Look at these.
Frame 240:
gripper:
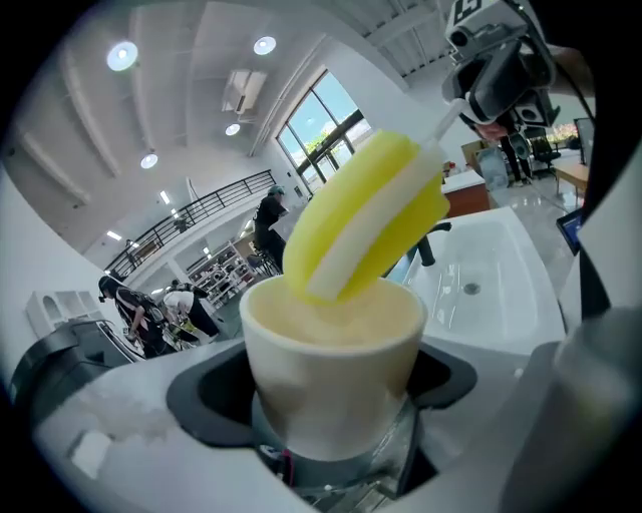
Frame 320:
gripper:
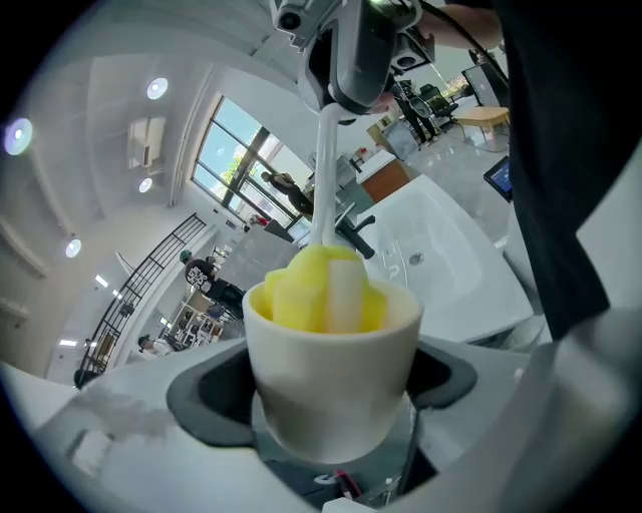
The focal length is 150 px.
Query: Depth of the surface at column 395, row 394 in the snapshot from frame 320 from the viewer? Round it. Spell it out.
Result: Seven centimetres.
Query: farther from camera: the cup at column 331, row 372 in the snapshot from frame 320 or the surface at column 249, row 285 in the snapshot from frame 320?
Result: The surface at column 249, row 285 in the snapshot from frame 320.
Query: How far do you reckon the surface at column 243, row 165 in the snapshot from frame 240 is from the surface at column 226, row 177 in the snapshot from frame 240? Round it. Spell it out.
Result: Eighty-nine centimetres.
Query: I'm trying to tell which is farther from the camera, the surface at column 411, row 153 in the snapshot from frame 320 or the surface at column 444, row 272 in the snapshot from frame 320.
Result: The surface at column 411, row 153 in the snapshot from frame 320.
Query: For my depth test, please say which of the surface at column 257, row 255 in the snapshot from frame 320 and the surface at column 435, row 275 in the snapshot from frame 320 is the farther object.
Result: The surface at column 257, row 255 in the snapshot from frame 320.
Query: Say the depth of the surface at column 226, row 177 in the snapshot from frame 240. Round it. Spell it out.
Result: Four hundred seventy-two centimetres.
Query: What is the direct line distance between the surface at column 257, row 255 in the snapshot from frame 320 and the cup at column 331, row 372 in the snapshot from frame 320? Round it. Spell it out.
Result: One hundred centimetres.
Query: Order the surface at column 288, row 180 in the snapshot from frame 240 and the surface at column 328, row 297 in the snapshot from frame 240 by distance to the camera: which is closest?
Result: The surface at column 328, row 297 in the snapshot from frame 240.
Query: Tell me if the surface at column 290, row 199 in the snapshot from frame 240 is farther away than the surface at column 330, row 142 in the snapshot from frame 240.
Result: Yep.
